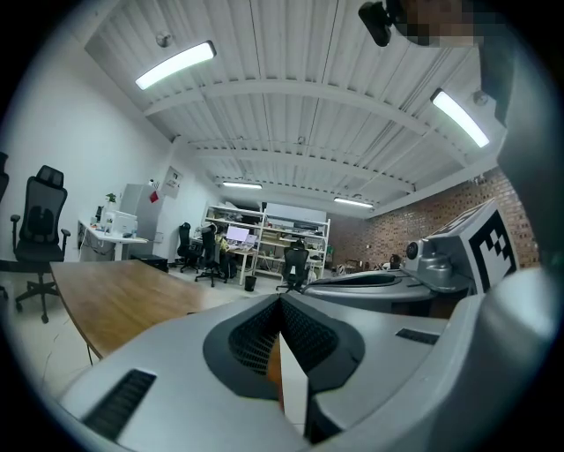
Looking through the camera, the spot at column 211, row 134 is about 7 feet away.
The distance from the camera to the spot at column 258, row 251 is 11 feet.
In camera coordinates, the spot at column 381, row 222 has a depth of 11 feet.
